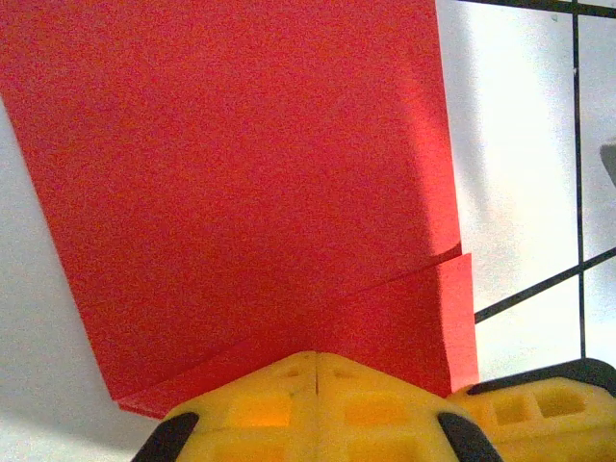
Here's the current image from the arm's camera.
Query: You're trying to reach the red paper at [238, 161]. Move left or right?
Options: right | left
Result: left
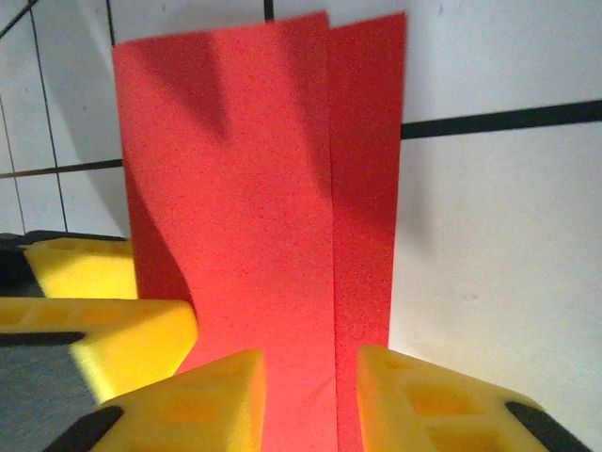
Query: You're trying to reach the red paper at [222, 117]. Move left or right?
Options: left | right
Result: left
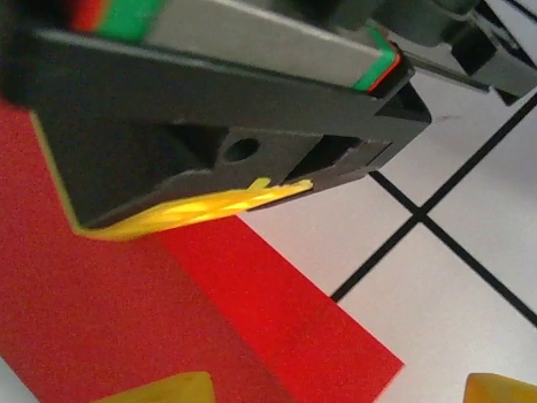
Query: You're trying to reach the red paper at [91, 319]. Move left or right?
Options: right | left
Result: left
